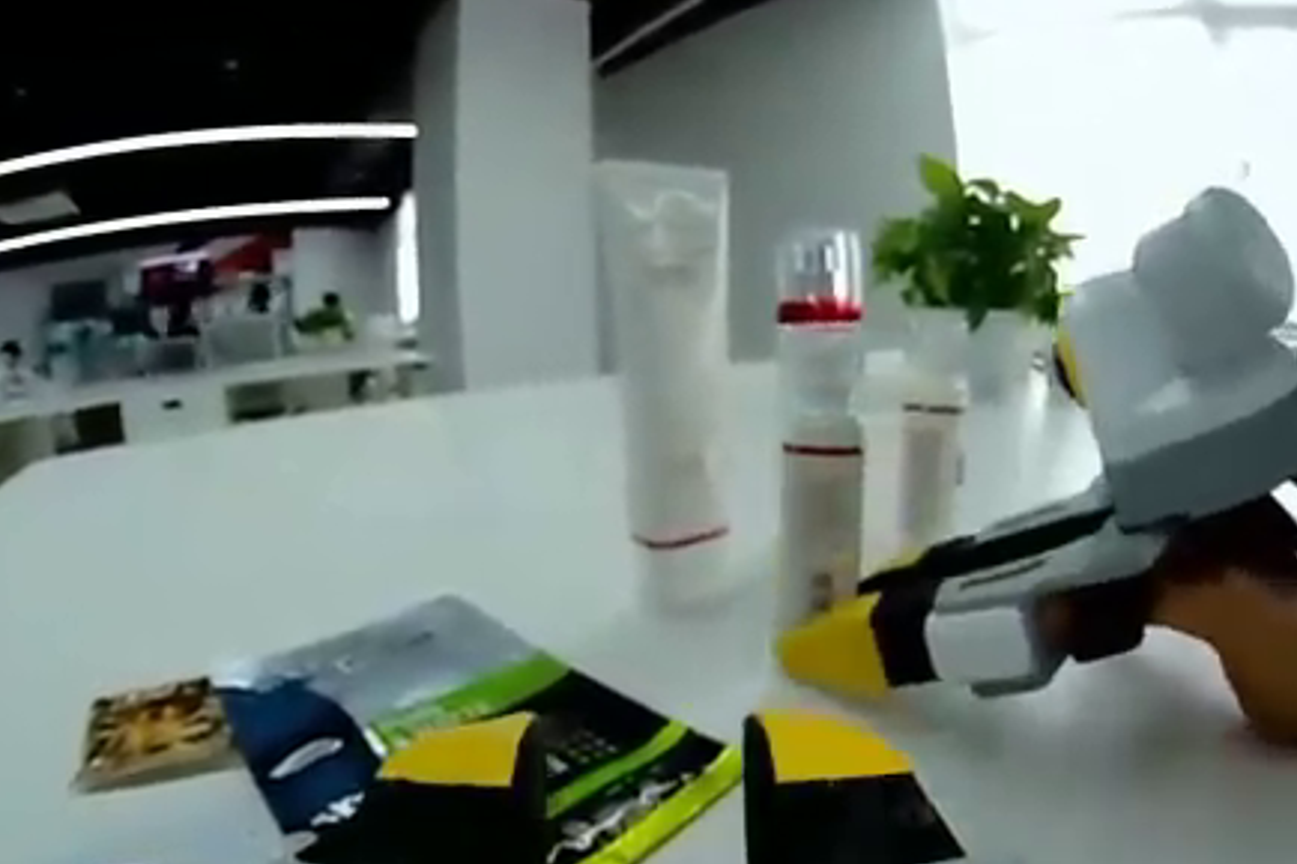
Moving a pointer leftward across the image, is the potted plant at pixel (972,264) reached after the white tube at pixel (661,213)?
No.
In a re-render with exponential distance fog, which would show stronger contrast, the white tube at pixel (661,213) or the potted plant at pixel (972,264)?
The white tube.
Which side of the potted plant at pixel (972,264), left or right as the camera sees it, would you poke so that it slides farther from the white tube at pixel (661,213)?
Left.
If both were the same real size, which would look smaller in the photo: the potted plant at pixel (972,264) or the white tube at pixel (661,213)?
The potted plant.
